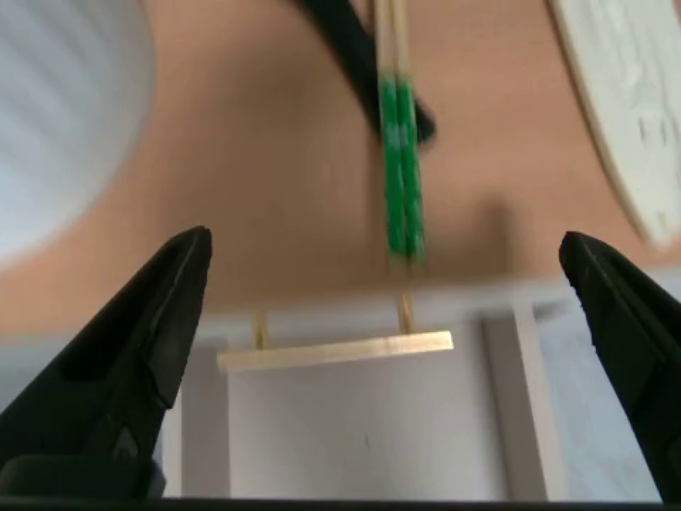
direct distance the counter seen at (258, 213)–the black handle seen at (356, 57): 9 centimeters
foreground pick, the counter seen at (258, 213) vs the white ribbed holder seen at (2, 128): the white ribbed holder
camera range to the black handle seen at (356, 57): 22 centimeters
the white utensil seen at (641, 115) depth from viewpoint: 19 centimeters
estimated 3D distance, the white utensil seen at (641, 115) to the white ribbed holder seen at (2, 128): 24 centimeters
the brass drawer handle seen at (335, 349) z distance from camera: 31 centimeters
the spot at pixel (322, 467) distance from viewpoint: 54 centimeters
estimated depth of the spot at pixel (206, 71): 23 centimeters
